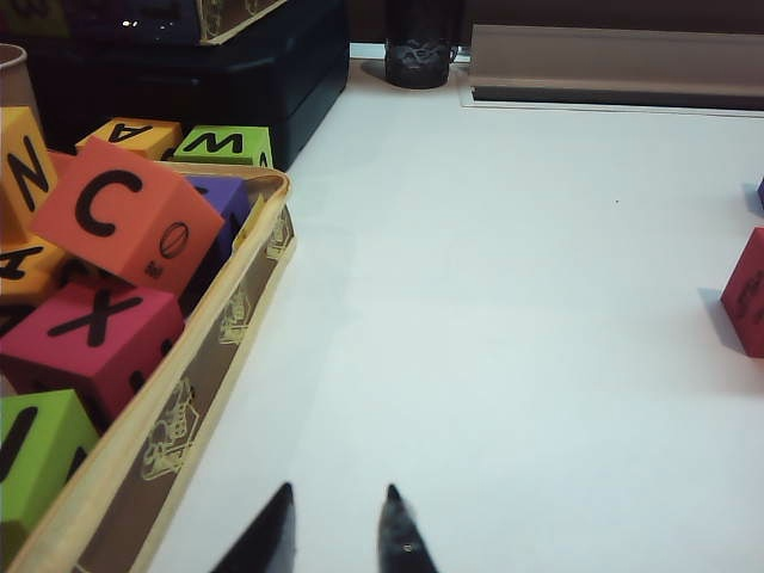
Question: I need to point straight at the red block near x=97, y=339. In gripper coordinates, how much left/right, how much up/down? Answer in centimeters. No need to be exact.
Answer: left by 11 cm, down by 4 cm

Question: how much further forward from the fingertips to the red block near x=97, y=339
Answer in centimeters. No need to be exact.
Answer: 11 cm

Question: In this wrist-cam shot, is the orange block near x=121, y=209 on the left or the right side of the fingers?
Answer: left

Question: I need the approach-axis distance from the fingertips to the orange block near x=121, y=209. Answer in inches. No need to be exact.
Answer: 6 in

